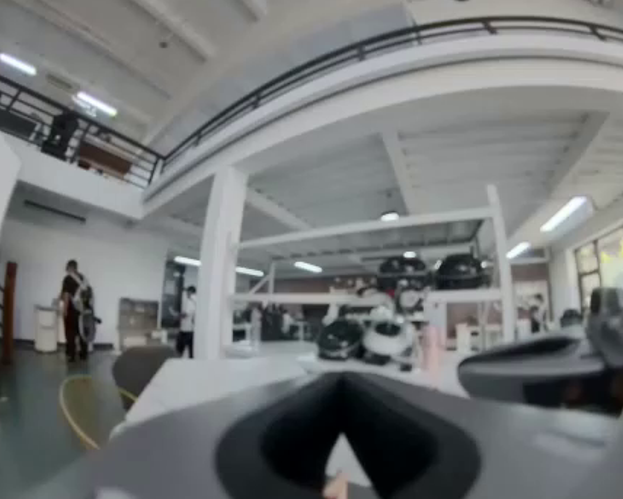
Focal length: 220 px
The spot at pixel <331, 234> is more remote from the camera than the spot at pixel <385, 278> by 0.22 m.
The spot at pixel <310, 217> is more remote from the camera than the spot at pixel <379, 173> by 1.27 m.
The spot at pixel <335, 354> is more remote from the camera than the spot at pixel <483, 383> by 1.11 m.
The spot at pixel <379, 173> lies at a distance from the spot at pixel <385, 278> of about 1.70 m.
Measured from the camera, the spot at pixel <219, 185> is 1.94 m away.
